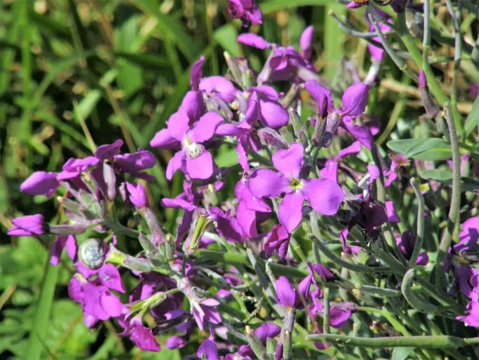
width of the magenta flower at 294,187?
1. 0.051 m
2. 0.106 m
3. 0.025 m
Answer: 3
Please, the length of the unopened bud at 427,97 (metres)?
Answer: 0.016 m
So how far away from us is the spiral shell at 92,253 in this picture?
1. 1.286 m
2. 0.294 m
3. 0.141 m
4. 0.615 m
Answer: 2
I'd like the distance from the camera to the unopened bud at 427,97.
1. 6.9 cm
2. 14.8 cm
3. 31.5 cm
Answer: 3
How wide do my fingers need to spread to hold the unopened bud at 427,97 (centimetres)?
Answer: 0.4 cm
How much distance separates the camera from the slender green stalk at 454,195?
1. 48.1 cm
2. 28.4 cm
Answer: 2
